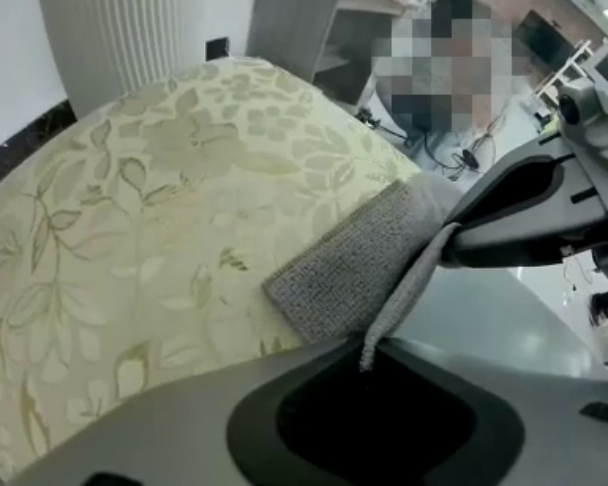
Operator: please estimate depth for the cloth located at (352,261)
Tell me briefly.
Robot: Estimated at 5.2 inches.
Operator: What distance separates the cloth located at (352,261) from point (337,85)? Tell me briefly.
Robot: Just about 66.6 inches.
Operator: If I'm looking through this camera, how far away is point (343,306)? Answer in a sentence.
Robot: The camera is 4.9 inches from point (343,306).
